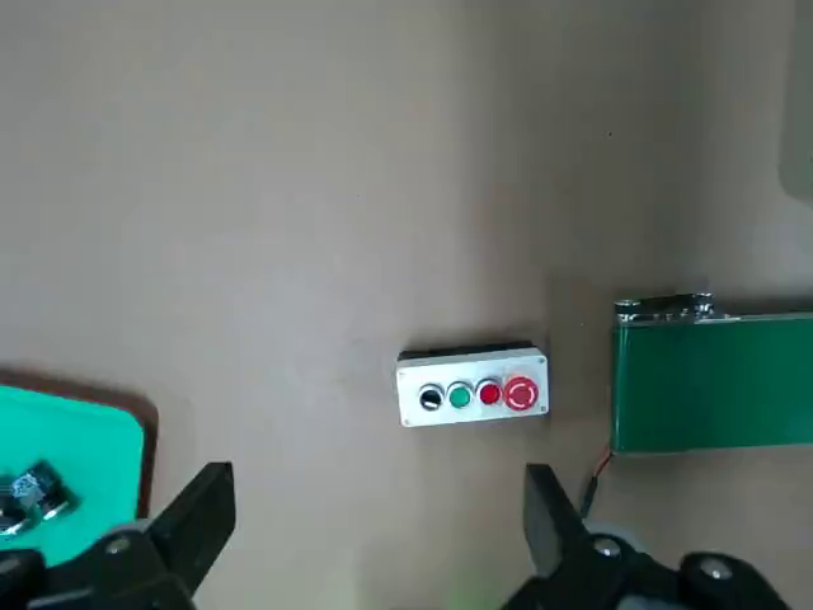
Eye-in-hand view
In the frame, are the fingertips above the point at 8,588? yes
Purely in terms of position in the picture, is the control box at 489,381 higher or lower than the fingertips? higher
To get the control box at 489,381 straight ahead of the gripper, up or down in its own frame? down
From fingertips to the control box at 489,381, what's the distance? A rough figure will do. 0.40 metres
